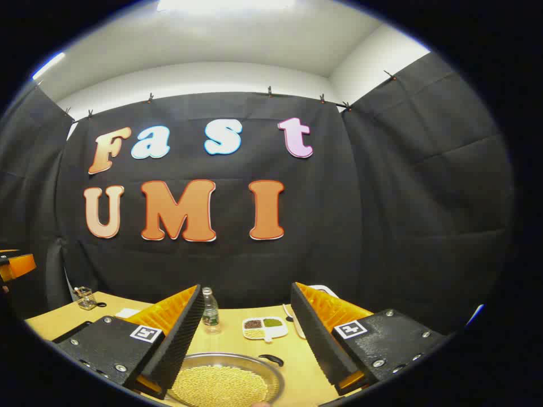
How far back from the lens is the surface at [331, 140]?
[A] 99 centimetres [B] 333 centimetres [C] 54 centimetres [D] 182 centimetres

[A]

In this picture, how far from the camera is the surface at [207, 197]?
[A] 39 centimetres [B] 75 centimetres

[B]

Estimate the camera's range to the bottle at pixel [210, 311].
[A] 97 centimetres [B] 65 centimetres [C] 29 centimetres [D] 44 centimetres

[D]

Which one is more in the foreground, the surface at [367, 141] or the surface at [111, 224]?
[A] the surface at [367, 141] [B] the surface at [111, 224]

[B]

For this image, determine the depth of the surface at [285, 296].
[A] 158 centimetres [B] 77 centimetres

[B]

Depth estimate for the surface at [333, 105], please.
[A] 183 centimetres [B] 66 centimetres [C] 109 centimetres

[C]

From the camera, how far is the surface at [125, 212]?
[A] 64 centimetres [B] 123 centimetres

[A]

